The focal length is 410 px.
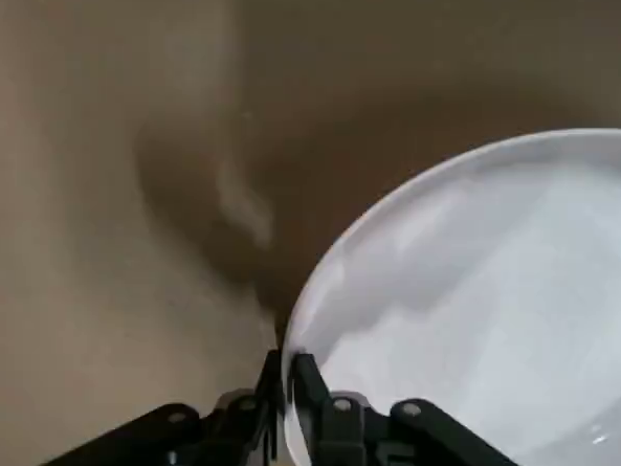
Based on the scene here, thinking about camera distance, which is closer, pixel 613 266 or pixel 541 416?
pixel 613 266

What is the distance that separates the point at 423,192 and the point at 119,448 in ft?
0.357

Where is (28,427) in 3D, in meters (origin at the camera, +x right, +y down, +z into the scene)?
(-0.133, 0.092, 0.191)

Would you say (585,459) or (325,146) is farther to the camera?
(585,459)

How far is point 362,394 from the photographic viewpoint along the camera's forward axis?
0.548 ft

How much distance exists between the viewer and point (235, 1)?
11.1 cm

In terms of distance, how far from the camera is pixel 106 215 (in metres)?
0.140

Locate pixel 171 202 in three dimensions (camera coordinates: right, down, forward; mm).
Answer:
(-47, -10, 138)

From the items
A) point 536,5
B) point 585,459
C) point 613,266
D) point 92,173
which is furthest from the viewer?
point 585,459

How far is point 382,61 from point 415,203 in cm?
4.6

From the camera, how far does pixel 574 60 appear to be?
0.380 feet

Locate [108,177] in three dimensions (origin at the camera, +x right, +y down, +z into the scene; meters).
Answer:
(-0.066, -0.018, 0.134)

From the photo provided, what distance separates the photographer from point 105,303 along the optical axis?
0.516 feet

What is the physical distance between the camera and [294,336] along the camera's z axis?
14.1 cm

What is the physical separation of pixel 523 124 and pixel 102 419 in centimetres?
21.3

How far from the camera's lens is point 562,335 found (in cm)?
16.7

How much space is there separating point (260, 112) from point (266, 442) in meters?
0.097

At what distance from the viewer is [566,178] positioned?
13.3 centimetres

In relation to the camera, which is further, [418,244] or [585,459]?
[585,459]

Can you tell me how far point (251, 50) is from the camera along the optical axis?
116mm

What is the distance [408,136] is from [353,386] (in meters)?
0.101

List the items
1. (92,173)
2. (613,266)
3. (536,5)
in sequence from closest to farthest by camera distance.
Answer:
(536,5), (92,173), (613,266)

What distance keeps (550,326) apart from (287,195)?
123 millimetres
